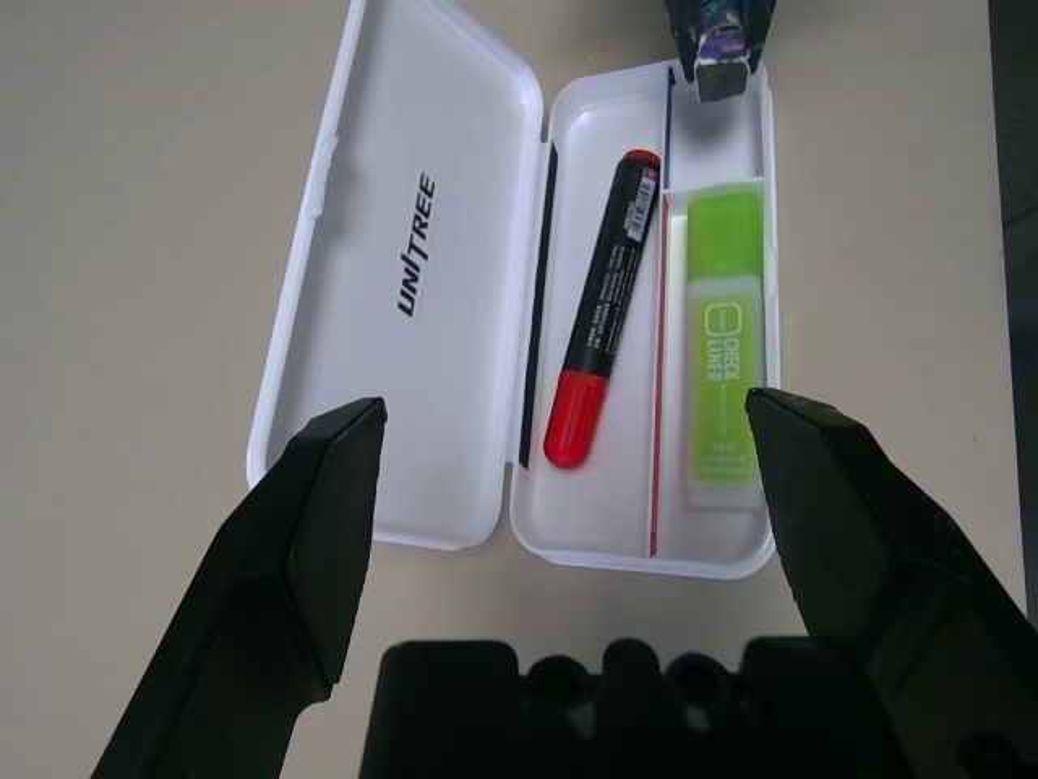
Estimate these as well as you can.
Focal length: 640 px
Input: How wide is the lime-green highlighter where the fingers would close on it? Report lengths in millimeters.
Output: 24 millimetres.
Input: How much does the red-capped marker measure along its longest side? Report lengths in millimeters.
Output: 126 millimetres.
Input: Judging by the image, how wide do you think the red-capped marker is? Report lengths in millimeters.
Output: 16 millimetres.
Input: I'd like the distance from the camera to the lime-green highlighter. Report lengths in millimeters.
Output: 229 millimetres.
